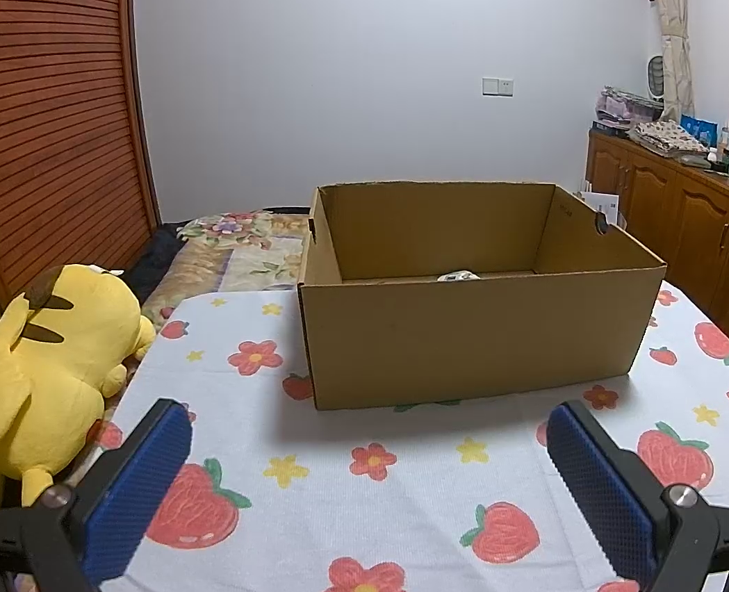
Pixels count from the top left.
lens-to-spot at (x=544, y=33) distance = 176.6 cm.
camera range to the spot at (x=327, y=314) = 29.2 cm.
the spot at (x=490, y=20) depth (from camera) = 174.2 cm.
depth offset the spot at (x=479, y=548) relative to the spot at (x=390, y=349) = -8.1 cm.
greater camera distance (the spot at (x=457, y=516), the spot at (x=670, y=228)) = The spot at (x=670, y=228).
